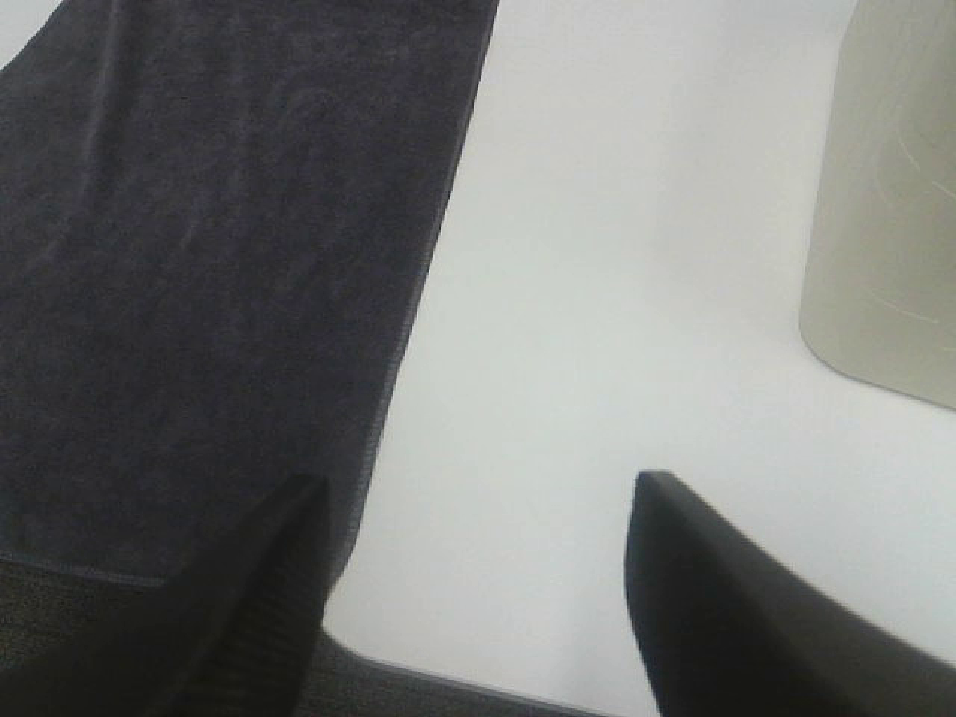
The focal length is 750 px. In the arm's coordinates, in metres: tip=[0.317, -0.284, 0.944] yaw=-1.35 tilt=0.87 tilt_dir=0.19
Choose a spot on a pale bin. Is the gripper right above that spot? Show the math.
Pale bin: pixel (895, 224)
Spot straight below the gripper: (446, 662)
Offset right in the image ≈ 0.177 m
Offset up in the image ≈ 0.156 m
Image right, in the arm's axes = (cos(yaw), sin(yaw)) = (cos(-1.35), sin(-1.35)) = (0.219, -0.976)
Image up, in the arm's axes = (-sin(yaw), cos(yaw)) = (0.976, 0.219)
Move = offset right × image right + offset up × image up = 0.177 × (0.219, -0.976) + 0.156 × (0.976, 0.219) = (0.191, -0.139) m
Goal = tip + move = (0.317, -0.284) + (0.191, -0.139) = (0.508, -0.423) m
Distance to move = √(0.191² + (-0.139)²) = 0.236 m
Lined up (within 0.02 m)? 0.236 ≥ 0.02, so no
